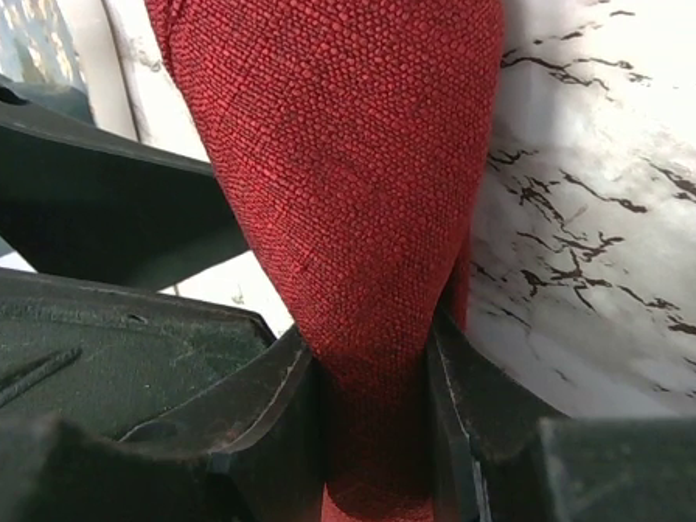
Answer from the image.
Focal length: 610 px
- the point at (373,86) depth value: 8.7 centimetres.
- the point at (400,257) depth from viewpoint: 10.0 centimetres.
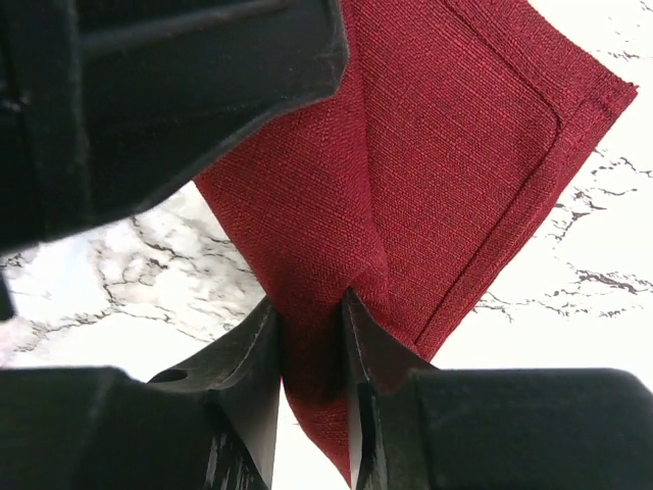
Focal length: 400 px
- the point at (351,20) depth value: 12.2 centimetres.
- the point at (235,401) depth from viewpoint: 6.9 centimetres.
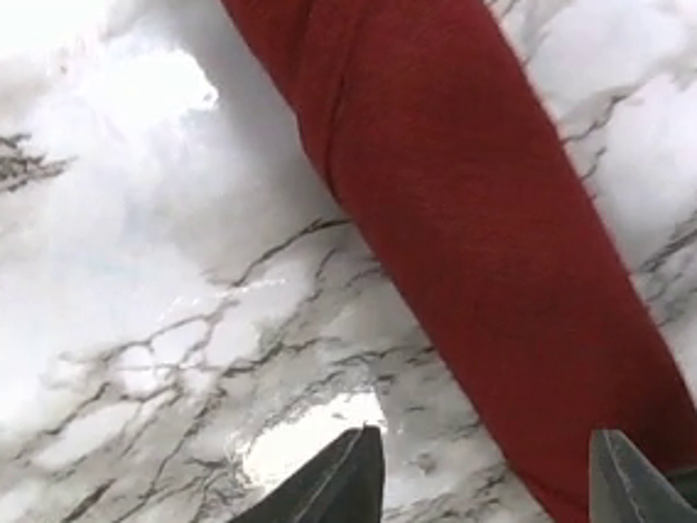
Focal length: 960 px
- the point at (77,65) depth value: 22.6 centimetres.
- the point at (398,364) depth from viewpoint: 25.7 centimetres.
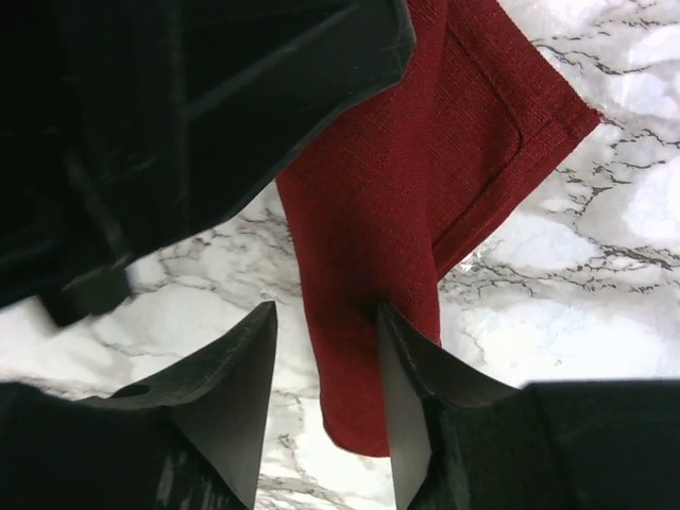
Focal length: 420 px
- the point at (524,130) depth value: 14.9 centimetres.
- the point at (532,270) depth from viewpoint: 18.1 centimetres.
